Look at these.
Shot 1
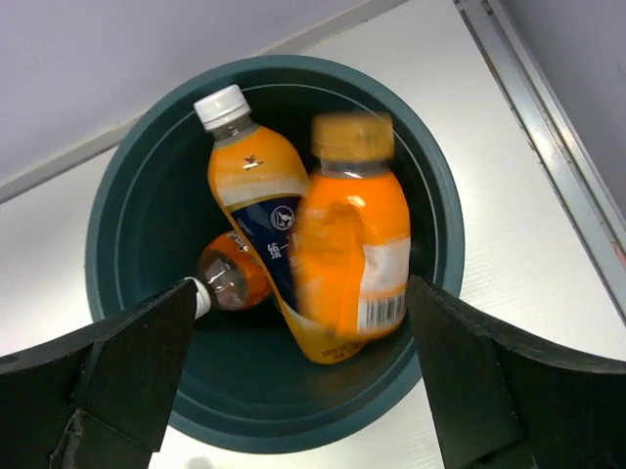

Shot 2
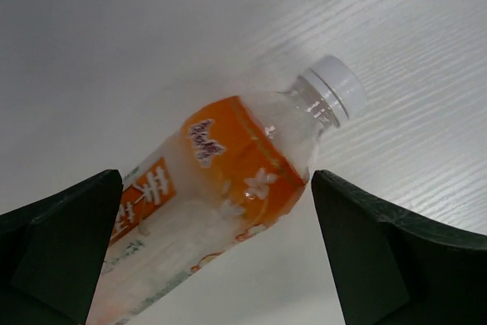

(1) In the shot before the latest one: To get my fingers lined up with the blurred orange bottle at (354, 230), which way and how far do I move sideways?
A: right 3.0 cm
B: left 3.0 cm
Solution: A
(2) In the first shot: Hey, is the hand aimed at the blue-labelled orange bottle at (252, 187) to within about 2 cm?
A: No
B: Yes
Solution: A
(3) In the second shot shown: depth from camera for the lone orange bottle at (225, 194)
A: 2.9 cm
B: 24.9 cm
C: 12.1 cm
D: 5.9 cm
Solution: C
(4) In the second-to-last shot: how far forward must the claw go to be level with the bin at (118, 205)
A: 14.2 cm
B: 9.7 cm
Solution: B
